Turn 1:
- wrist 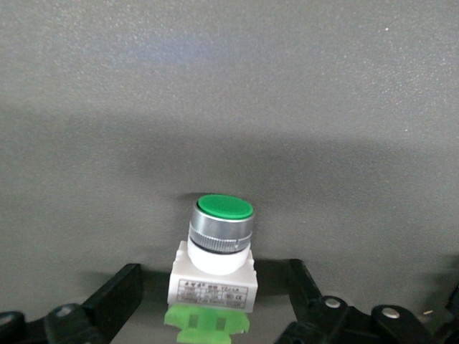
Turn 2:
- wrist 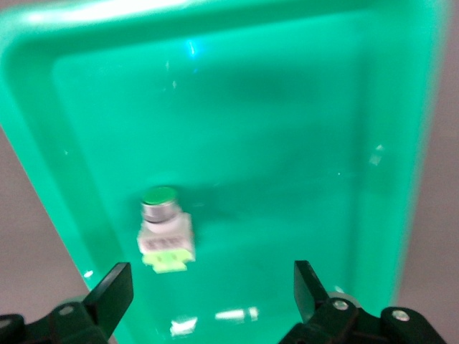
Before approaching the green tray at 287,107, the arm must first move 0.051 metres right and 0.108 metres up.
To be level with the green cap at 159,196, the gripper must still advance 0.052 metres.
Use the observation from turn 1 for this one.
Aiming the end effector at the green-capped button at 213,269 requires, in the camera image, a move up.
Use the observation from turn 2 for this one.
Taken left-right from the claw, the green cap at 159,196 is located 0.045 metres left.
